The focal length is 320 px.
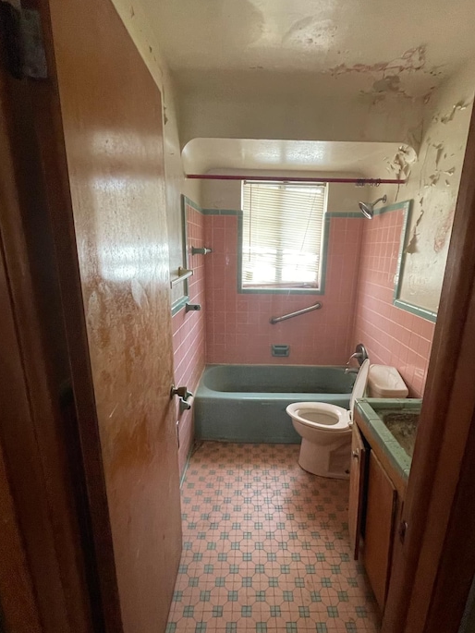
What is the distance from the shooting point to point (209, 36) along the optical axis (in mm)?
1484

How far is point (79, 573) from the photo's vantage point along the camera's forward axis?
0.71m

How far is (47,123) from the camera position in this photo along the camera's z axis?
23.0 inches

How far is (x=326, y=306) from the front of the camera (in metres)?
3.19

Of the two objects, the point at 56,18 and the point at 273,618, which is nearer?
the point at 56,18

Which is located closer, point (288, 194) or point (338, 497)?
point (338, 497)

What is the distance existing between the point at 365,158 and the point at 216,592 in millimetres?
2909

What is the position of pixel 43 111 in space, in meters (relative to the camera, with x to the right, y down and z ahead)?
(-0.33, -0.35, 0.58)

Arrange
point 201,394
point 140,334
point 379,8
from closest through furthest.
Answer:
point 140,334 → point 379,8 → point 201,394

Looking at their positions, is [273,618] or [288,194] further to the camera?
[288,194]

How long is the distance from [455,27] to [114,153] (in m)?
1.54

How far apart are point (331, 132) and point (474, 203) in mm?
1752

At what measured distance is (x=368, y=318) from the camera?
9.03 feet

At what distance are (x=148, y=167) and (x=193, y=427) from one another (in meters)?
1.96

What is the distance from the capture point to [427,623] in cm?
55

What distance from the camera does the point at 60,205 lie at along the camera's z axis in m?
0.60

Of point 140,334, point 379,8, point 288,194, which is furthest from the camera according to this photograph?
point 288,194

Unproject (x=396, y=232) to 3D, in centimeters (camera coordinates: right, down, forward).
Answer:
(115, -60, 226)

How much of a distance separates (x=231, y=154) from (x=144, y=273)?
1.84 metres

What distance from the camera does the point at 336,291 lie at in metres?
3.15

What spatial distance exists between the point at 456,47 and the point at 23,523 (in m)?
2.27

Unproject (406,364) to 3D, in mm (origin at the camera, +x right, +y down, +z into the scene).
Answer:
(1092, 316, 1980)

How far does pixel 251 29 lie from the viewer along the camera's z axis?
1422 mm
